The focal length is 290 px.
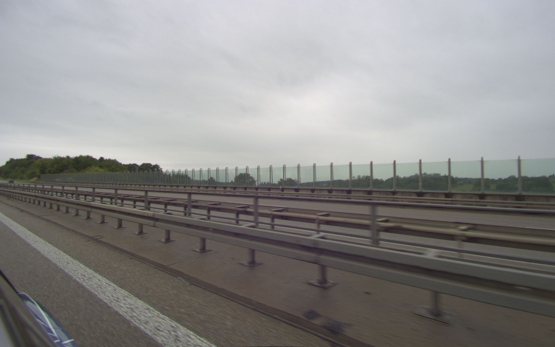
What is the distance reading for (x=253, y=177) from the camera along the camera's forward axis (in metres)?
35.0

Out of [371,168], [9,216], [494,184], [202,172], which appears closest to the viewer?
[9,216]

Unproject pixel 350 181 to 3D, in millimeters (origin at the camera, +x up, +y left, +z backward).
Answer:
(-834, -7178, -26665)

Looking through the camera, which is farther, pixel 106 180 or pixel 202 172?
pixel 106 180

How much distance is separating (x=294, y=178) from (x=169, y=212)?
19.2 m

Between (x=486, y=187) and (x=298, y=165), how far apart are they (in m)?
16.3

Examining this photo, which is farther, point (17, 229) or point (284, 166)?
point (284, 166)

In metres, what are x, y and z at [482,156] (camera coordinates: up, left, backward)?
(1.07, -14.66, -20.17)

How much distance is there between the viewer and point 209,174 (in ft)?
136

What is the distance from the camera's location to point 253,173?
3522 cm

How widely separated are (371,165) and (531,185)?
10.6 m

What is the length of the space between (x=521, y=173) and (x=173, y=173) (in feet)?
144

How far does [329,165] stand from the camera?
2809 cm

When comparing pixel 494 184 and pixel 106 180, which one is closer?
pixel 494 184

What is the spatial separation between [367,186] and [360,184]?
70cm

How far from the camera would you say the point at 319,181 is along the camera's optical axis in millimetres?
28936

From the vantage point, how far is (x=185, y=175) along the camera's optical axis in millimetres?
45249

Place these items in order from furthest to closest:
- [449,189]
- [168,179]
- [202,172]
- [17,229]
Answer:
[168,179]
[202,172]
[449,189]
[17,229]

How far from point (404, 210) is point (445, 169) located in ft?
18.9

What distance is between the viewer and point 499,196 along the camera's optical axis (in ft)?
63.4

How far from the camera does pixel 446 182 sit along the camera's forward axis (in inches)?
848

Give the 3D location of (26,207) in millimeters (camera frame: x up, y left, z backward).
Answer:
(-1698, 12197, -14271)

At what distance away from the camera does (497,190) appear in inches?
771
